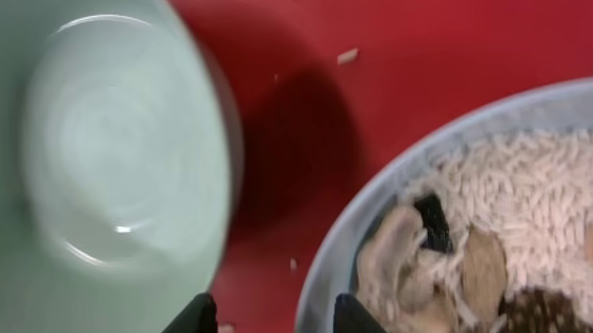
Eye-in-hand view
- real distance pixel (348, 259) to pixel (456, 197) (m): 0.032
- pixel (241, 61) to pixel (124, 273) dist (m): 0.081
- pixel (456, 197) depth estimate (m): 0.115
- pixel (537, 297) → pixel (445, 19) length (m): 0.076
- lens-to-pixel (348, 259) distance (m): 0.111
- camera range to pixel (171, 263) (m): 0.141
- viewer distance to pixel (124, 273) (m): 0.144
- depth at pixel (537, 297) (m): 0.113
